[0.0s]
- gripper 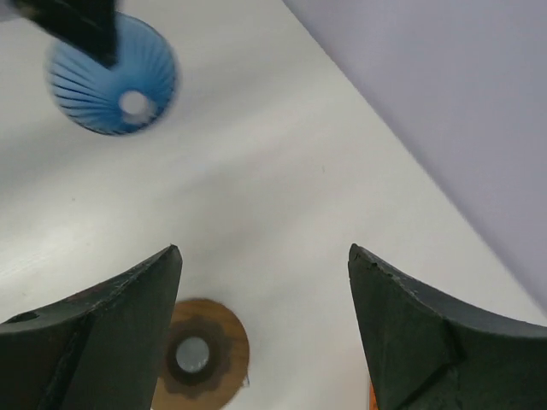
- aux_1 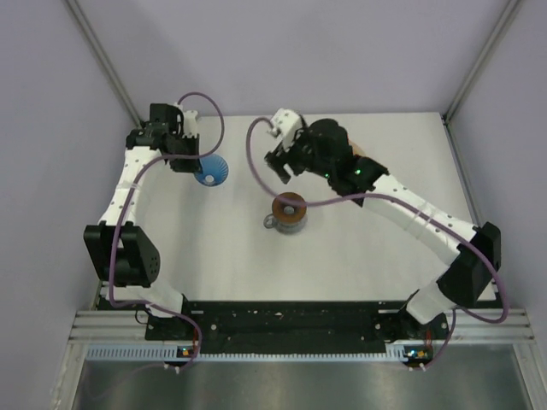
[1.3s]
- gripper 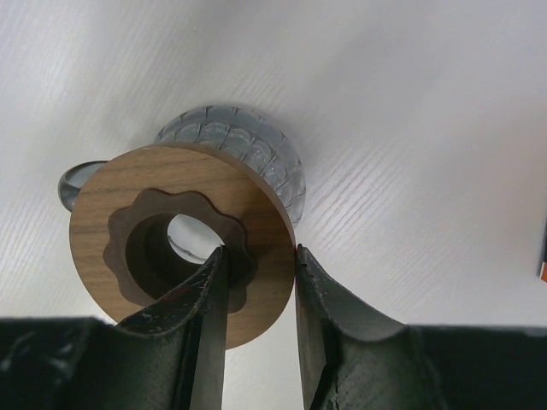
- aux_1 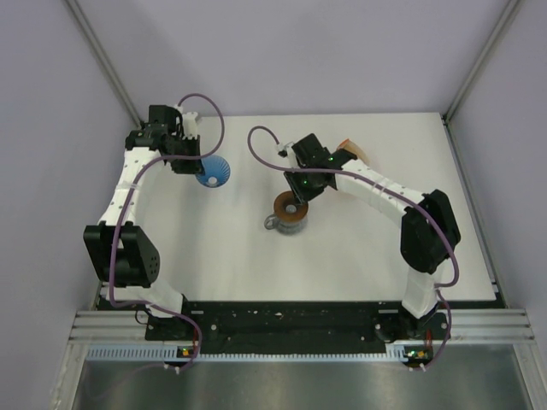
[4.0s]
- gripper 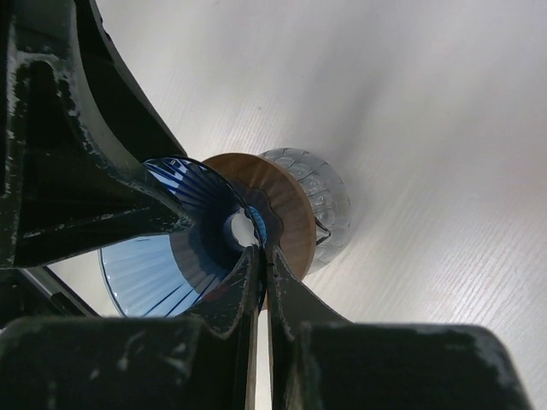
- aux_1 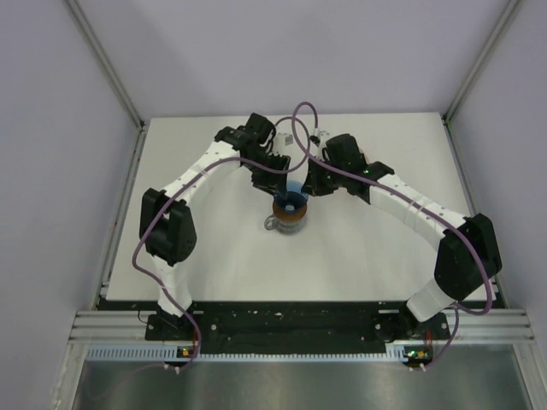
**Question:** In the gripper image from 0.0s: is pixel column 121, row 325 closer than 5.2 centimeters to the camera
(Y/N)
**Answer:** N

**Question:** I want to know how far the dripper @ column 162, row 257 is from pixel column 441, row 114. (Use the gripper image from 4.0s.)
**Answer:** Measured point to point, the dripper @ column 162, row 257 and pixel column 441, row 114 are 22.3 centimeters apart.

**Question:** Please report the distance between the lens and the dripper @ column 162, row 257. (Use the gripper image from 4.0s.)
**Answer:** The dripper @ column 162, row 257 appears at a camera distance of 20.4 centimeters.

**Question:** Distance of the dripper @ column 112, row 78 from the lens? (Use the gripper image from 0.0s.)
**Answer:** The dripper @ column 112, row 78 has a depth from the camera of 27.9 centimeters.

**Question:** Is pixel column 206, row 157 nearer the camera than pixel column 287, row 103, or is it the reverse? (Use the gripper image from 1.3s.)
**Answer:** Of pixel column 287, row 103 and pixel column 206, row 157, the one nearer the lens is pixel column 206, row 157.

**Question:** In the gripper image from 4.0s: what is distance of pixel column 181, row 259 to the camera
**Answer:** From where the picture was taken, pixel column 181, row 259 is about 21.0 centimeters away.

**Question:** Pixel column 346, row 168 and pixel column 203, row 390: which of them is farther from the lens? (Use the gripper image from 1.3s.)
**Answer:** Between pixel column 346, row 168 and pixel column 203, row 390, the object deeper in the scene is pixel column 346, row 168.

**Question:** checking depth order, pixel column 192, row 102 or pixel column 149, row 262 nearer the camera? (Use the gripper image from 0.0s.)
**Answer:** Between pixel column 192, row 102 and pixel column 149, row 262, the one closer to the camera is pixel column 149, row 262.

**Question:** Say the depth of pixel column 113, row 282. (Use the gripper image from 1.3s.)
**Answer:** The camera's distance to pixel column 113, row 282 comes out to 15.1 centimeters.

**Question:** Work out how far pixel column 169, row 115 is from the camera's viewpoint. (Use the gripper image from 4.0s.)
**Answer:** The estimated depth of pixel column 169, row 115 from the camera is 34.8 centimeters.

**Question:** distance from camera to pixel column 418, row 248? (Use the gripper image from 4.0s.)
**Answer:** Pixel column 418, row 248 is at a depth of 26.4 centimeters.

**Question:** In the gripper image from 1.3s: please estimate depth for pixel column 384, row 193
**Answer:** Looking through the camera, pixel column 384, row 193 is about 23.5 centimeters away.

